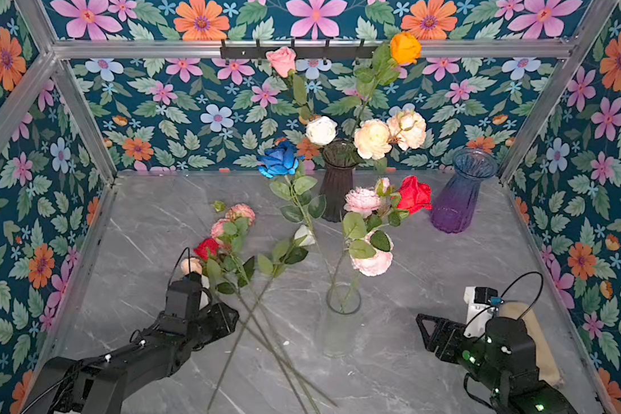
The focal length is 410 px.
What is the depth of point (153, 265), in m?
1.03
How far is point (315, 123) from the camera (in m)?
0.72
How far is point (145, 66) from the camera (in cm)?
99.5
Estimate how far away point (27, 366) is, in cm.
89.7
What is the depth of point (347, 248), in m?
0.67
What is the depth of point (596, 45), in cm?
91.3
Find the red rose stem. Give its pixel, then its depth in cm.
(414, 195), 59.5 cm
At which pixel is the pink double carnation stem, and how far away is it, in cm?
(370, 249), 64.0 cm
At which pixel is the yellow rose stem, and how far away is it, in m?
(405, 47), 0.861 m
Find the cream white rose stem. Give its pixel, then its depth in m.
(295, 248), 1.027 m
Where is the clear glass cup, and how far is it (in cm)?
(343, 302), 78.9 cm
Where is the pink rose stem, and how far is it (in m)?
(282, 60), 0.845 m
